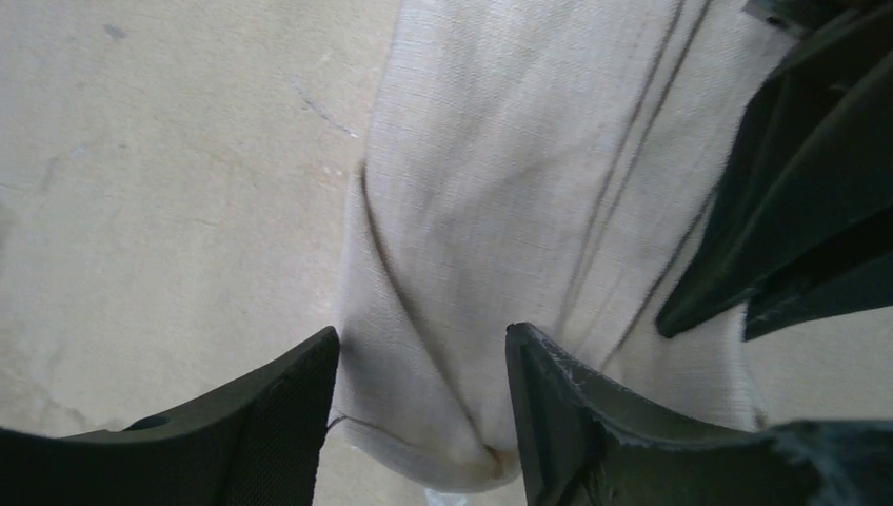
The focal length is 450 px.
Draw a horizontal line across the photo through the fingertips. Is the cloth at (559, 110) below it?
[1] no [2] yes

1

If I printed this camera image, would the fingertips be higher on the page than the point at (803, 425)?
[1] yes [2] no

1

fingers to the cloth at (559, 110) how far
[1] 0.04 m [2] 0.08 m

2

